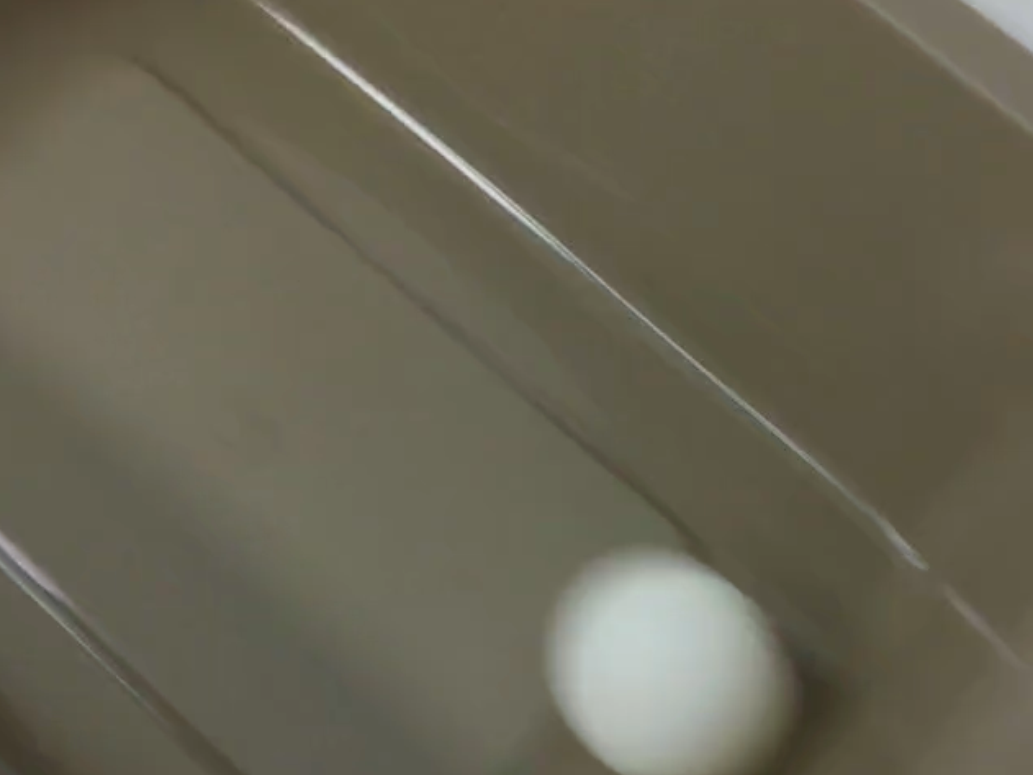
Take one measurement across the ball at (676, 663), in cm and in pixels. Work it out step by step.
Real size ≈ 3.9 cm
Opposite edges: (602, 759), (735, 588)
Apparent size = √((735 - 602)² + (759 - 588)²) = 217 px
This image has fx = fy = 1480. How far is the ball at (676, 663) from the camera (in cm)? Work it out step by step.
Depth = focal length · real size / apparent size = 1480 · 3.9 / 217 = 26.6 cm
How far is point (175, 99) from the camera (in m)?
0.327
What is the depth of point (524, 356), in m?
0.313
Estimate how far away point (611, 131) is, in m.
0.309
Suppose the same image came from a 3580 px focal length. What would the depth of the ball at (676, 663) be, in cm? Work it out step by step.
Depth = focal length · real size / apparent size = 3580 · 3.9 / 217 = 64.3 cm
